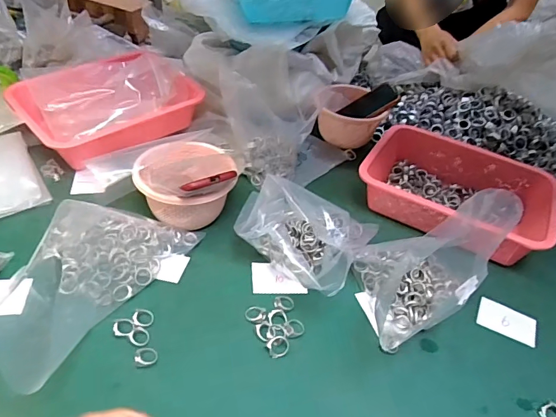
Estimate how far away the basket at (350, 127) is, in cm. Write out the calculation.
Opposite edges: (317, 115), (388, 115)
True size across the view ≈ 14.8 cm
Apparent size = 388 - 317 = 71 px
Focal length ≈ 430 px
Distance = focal length * true size / apparent size = 430 * 14.8 / 71 = 89.6 cm
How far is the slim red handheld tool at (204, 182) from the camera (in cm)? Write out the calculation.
Opposite edges: (181, 189), (237, 173)
True size across the view ≈ 7.9 cm
Apparent size = sqrt((237 - 181)^2 + (189 - 173)^2) = 58 px
Distance = focal length * true size / apparent size = 430 * 7.9 / 58 = 58.6 cm
